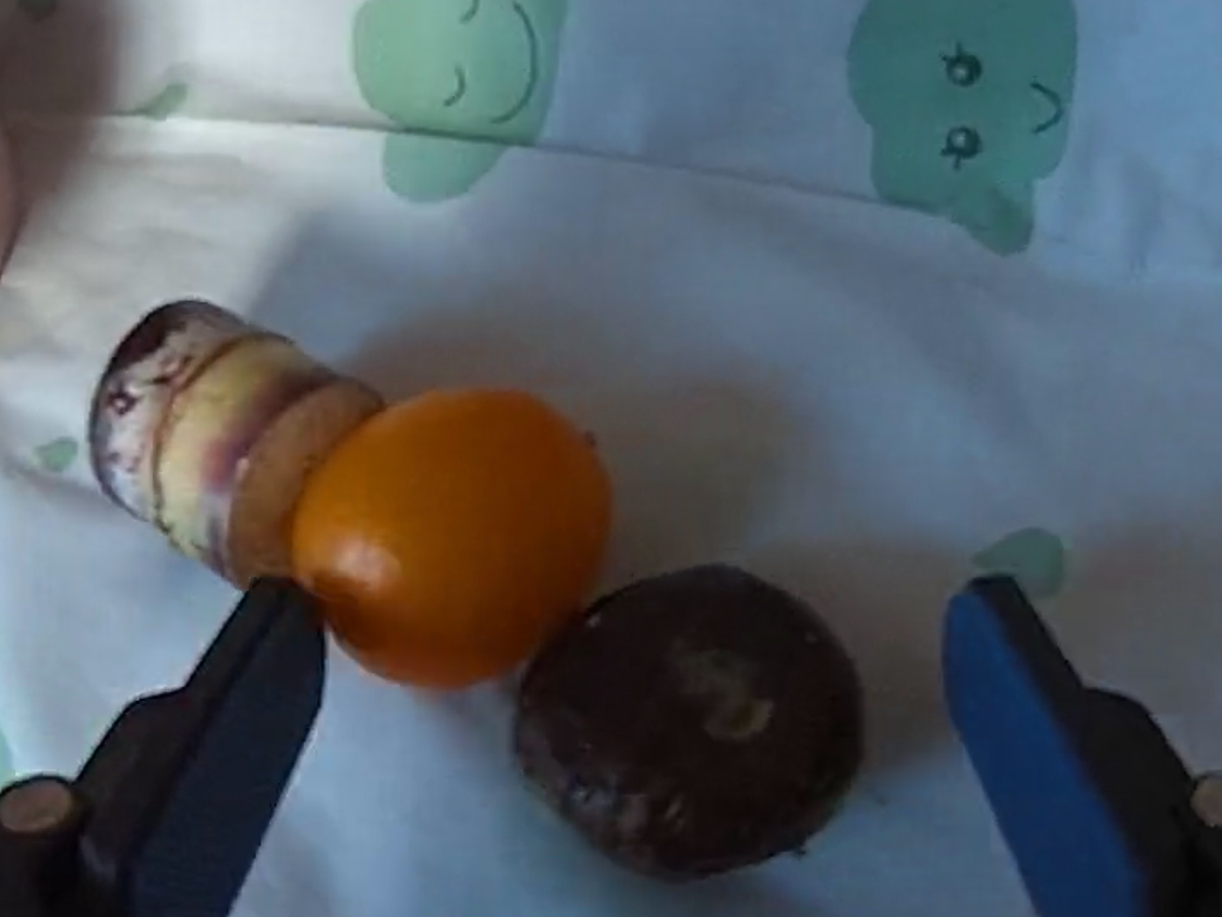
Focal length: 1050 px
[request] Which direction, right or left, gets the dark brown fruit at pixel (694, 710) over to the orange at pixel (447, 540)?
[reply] Left.
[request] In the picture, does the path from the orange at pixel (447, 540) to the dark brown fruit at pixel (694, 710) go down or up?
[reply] Down.
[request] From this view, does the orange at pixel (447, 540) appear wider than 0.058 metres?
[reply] Nope.
